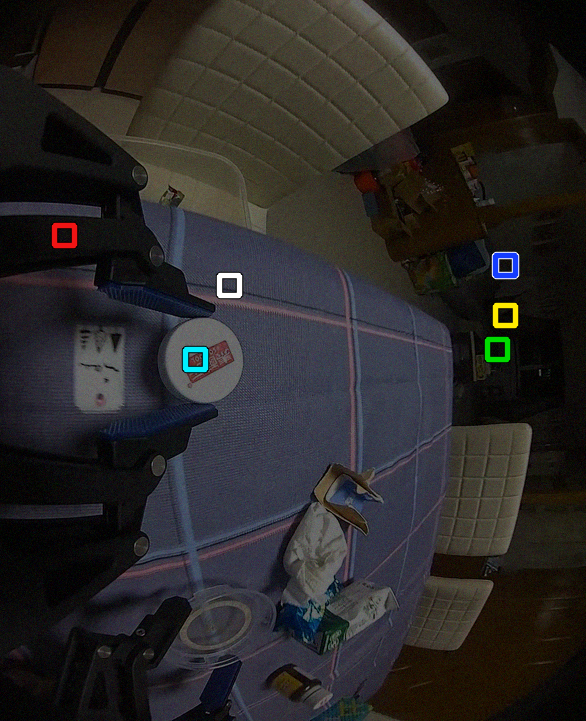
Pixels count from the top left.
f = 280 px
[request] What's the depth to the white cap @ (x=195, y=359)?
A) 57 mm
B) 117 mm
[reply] B)
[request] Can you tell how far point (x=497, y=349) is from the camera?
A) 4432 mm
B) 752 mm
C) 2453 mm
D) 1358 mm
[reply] A)
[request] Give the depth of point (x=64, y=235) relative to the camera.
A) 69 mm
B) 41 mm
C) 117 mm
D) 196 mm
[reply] B)
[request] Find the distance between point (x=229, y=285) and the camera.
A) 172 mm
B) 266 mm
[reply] A)
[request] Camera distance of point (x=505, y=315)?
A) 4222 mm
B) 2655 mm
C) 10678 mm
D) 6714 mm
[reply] A)
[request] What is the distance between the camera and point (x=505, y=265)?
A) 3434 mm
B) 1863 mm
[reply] A)
